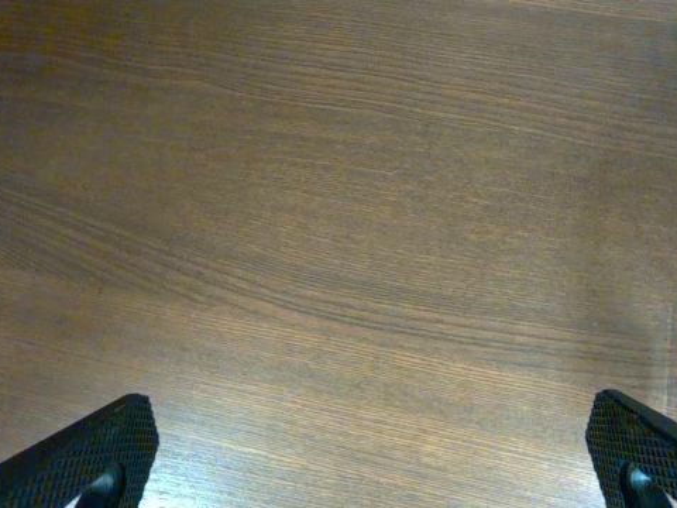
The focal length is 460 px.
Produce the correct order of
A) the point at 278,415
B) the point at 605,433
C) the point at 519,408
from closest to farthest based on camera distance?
1. the point at 605,433
2. the point at 519,408
3. the point at 278,415

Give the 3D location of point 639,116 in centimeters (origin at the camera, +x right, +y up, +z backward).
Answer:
(22.6, 10.4, -32.5)

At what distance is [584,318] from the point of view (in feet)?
1.041

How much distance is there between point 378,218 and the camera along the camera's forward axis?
35.0 cm

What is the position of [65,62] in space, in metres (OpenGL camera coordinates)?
(-0.234, 0.165, -0.411)

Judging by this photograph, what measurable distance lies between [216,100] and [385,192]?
0.160 meters

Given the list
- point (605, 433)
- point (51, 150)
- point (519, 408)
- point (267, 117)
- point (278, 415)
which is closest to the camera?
point (605, 433)

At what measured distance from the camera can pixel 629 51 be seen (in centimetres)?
33.1

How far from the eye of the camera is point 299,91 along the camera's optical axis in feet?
1.221

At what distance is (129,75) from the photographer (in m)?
0.399

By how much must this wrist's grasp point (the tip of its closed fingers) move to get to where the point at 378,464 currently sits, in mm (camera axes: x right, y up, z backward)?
(23, -120, -237)

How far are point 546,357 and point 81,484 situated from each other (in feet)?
1.024

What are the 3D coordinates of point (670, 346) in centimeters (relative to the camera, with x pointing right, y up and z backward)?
(23.6, -6.6, -30.5)

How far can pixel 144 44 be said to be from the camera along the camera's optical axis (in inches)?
15.77

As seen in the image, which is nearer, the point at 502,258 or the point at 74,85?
the point at 502,258

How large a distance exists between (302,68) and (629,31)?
0.841ft

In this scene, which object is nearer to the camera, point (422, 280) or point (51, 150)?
point (422, 280)

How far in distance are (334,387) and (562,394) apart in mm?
165

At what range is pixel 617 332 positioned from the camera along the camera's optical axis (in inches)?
12.31

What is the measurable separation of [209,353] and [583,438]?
28.3 cm

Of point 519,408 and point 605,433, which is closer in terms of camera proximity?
point 605,433

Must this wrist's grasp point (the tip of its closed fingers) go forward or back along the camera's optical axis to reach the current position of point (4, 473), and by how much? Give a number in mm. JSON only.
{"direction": "back", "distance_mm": 29}

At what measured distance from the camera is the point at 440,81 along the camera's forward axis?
35.3 centimetres

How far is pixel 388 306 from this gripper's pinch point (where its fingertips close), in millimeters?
249

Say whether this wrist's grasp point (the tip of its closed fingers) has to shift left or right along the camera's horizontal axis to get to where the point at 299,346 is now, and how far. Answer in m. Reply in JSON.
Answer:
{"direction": "left", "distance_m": 0.035}

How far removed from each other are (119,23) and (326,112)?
20.2cm

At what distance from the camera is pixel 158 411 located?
1.195 feet
